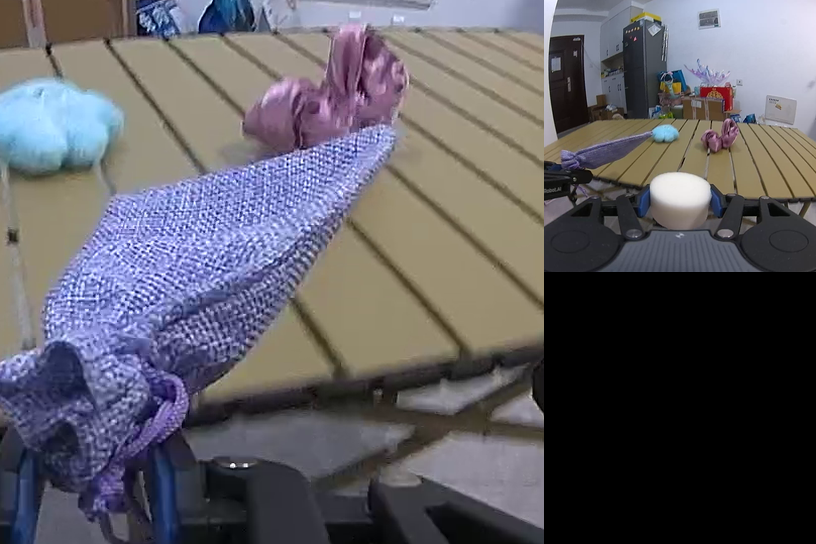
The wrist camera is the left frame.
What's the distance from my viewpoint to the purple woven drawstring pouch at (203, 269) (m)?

0.148 meters

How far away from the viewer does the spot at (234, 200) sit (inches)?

6.6 inches

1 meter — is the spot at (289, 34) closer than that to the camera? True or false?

true

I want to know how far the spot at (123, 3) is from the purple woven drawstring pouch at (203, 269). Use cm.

175.7 centimeters

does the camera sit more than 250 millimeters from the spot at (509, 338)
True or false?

true

